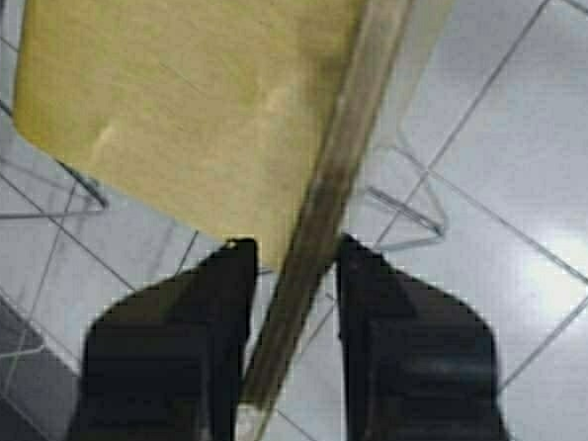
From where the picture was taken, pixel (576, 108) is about eighty-three centimetres away.
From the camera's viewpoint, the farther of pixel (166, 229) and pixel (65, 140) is pixel (166, 229).
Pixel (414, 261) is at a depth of one hundred two centimetres.
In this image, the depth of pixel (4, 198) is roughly one hundred thirty-seven centimetres.
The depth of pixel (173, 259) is one hundred twenty-five centimetres.
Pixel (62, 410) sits one hundred fifty-seven centimetres from the camera.
